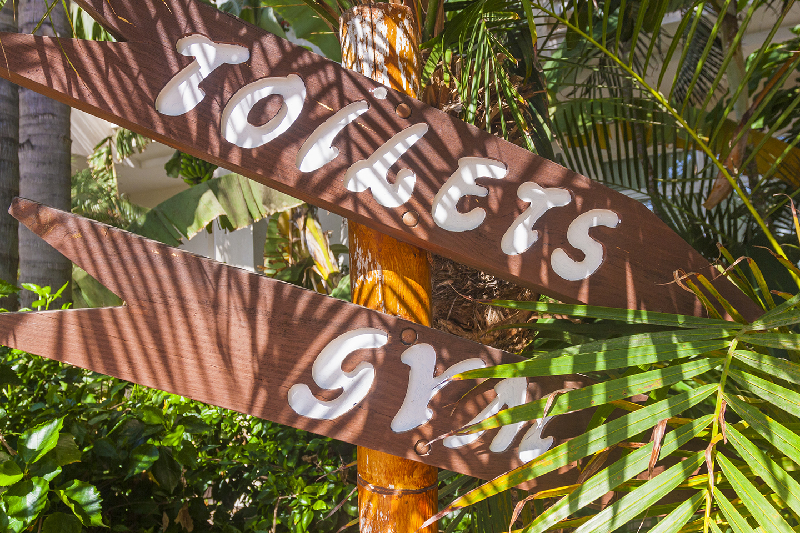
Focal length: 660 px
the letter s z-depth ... 725 millimetres
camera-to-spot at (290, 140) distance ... 663 millimetres
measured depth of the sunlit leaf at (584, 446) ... 582 millimetres
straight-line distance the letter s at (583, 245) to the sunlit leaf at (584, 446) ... 235 millimetres
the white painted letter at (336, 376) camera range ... 666 millimetres
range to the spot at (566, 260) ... 721 millimetres
